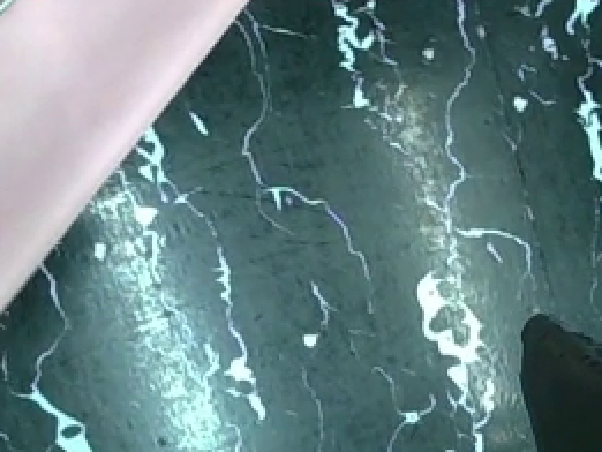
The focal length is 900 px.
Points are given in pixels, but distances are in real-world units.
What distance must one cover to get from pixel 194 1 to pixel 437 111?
4.39 inches

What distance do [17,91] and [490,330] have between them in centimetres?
21.7

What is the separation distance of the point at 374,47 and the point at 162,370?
0.497ft

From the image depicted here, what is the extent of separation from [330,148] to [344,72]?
0.031 metres

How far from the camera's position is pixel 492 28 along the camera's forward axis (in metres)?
0.382

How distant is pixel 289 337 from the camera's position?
0.354 meters

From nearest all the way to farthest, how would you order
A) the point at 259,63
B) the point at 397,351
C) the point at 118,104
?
the point at 118,104
the point at 259,63
the point at 397,351

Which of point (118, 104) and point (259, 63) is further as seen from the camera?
point (259, 63)

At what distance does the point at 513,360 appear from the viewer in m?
0.394

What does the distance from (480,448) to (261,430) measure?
0.335 ft

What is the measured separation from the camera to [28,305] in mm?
315

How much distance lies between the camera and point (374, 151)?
0.363 m

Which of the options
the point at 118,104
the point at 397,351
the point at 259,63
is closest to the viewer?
the point at 118,104

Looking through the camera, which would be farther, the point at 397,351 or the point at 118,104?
the point at 397,351

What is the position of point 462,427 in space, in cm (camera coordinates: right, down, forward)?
(6.9, 8.6, 38.6)

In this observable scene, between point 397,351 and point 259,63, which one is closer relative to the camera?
point 259,63

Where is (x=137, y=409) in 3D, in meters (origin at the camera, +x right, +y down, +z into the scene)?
(-0.061, 0.068, 0.332)

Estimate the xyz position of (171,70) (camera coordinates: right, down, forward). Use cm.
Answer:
(-4.7, -5.6, 32.4)

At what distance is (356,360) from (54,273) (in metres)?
0.126

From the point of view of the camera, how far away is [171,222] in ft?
1.093

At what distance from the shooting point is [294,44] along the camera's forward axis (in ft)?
1.141

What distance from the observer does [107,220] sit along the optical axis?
32.4 centimetres

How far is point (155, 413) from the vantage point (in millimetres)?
335
